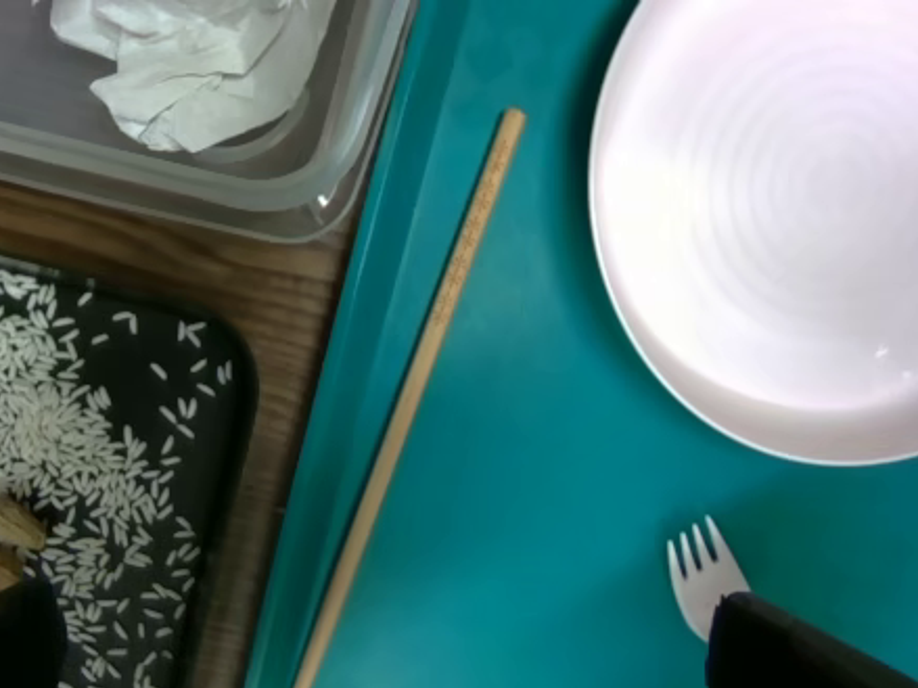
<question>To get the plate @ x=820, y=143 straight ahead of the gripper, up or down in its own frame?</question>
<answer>For pointing at the plate @ x=820, y=143, the required vertical shift in the gripper's own frame is up.</answer>
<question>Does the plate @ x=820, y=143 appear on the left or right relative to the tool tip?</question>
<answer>Should be right.</answer>
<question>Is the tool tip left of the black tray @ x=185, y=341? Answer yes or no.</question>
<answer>No</answer>
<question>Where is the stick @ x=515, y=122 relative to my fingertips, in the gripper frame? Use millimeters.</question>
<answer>It's 41 millimeters right, 50 millimeters up and 160 millimeters forward.</answer>
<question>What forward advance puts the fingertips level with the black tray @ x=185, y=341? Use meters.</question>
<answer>About 0.135 meters along the axis.</answer>
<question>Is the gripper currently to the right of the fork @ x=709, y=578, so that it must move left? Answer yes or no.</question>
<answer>No</answer>
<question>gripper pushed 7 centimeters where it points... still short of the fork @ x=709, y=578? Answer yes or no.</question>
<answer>Yes</answer>
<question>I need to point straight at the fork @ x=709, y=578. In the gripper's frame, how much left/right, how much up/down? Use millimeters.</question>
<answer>In the end effector's frame, pointing the fingers straight at the fork @ x=709, y=578 calls for a shift of 115 millimeters right and 98 millimeters down.</answer>
